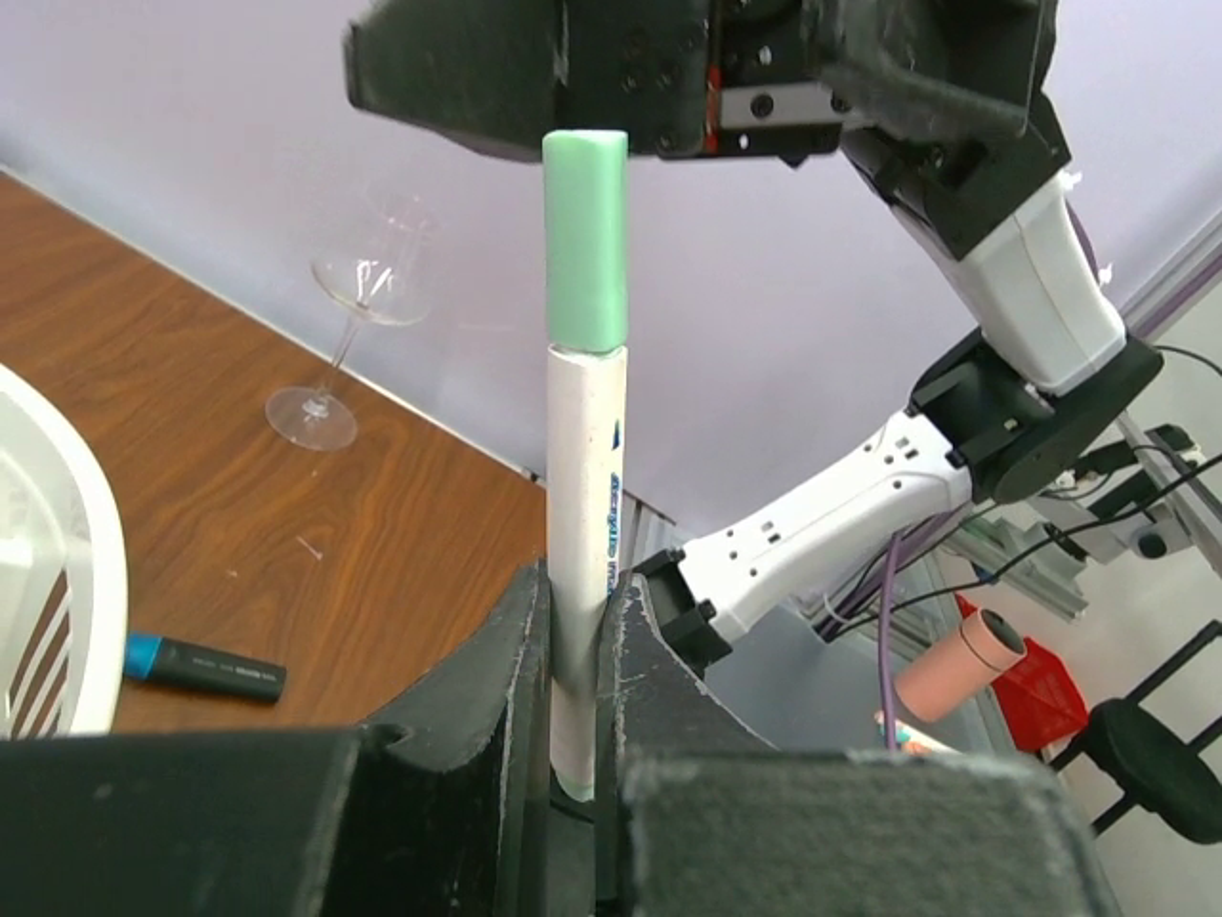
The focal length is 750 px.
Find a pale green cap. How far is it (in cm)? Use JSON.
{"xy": [583, 161], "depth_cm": 10.0}
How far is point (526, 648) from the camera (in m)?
0.101
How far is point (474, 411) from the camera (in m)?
0.819
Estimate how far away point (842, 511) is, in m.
0.478
